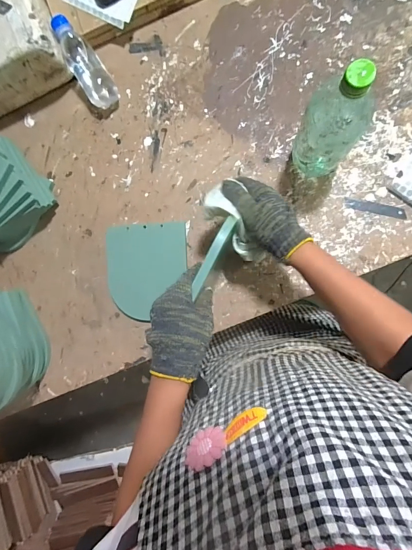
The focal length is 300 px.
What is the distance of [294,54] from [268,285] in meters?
0.404

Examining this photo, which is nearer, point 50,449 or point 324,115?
point 324,115

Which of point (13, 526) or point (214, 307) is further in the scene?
point (13, 526)

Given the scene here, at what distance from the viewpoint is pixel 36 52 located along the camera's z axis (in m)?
0.477

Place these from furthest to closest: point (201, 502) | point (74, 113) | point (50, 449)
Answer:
point (50, 449) > point (74, 113) > point (201, 502)

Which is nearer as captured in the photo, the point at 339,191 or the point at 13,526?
the point at 339,191

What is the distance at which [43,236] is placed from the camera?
57.2 centimetres

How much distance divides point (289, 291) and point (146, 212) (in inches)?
11.58

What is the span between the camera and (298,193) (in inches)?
20.16

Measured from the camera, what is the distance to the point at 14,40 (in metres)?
0.467

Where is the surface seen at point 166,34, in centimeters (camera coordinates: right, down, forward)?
(-7.2, -44.0, 54.4)

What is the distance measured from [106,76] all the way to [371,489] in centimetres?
64.7

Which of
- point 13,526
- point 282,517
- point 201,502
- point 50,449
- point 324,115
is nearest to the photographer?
point 282,517

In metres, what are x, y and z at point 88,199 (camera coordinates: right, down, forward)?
(-0.223, -0.142, 0.563)

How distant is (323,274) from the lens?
37.4 cm

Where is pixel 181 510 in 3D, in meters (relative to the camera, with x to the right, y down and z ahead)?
(-0.018, 0.171, 0.216)

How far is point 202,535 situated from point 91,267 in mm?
470

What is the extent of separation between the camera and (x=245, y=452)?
0.223 metres

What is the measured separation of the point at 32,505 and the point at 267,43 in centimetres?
186.0

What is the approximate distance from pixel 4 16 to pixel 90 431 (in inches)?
61.93

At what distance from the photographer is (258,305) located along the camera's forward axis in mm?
519

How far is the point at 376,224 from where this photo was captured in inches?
19.52

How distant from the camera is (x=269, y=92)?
0.522 m
